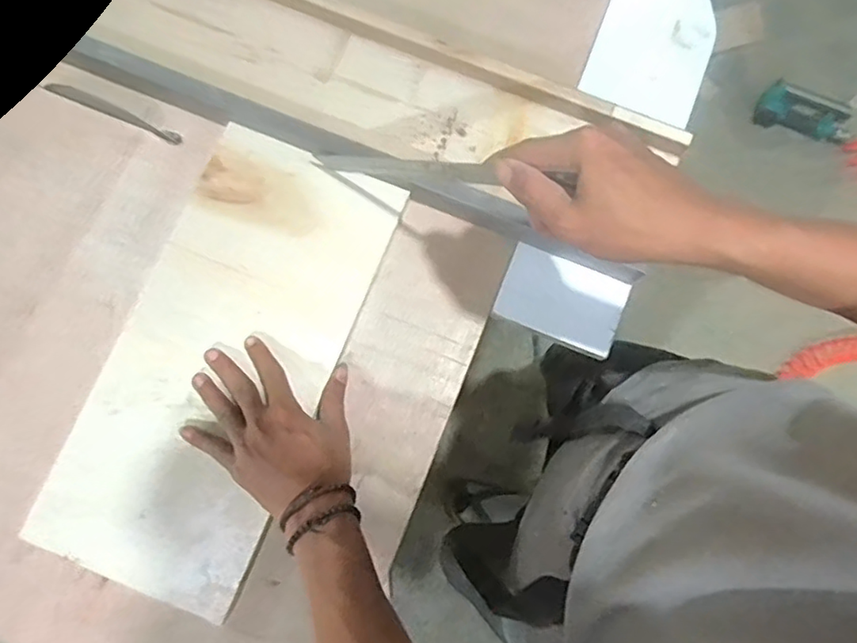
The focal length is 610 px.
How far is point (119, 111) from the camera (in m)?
0.601
